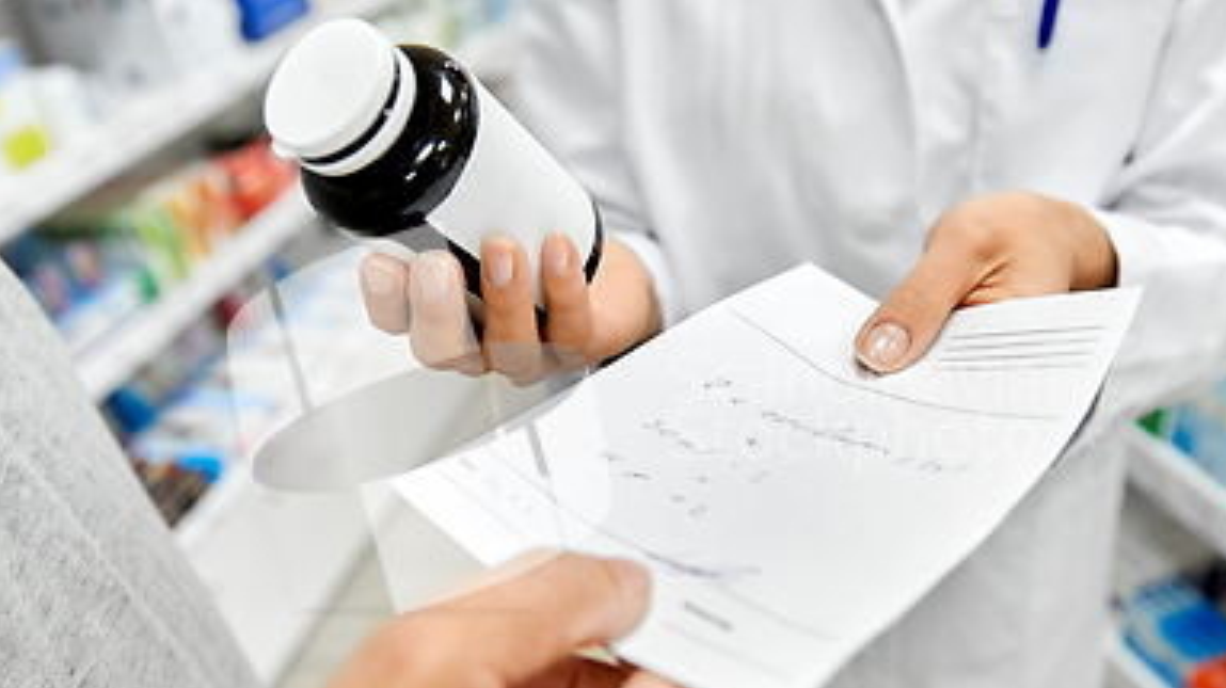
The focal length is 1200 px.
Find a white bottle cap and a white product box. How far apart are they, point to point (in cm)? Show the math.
White bottle cap: pixel (331, 88), depth ≈ 33.5 cm
White product box: pixel (142, 17), depth ≈ 106.3 cm
Offset across the image ≈ 41.3 cm
Depth offset = 106.3 − 33.5 = 72.8 cm
Total distance = √(offset across the image² + depth offset²) = √(41.3² + 72.8²) = 83.7 cm
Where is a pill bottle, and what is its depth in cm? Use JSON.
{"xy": [417, 152], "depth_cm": 34.4}
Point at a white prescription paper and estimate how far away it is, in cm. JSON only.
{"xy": [782, 472], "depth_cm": 37.3}
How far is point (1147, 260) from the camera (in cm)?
50.5
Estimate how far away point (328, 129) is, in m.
0.330
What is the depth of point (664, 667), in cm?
31.0
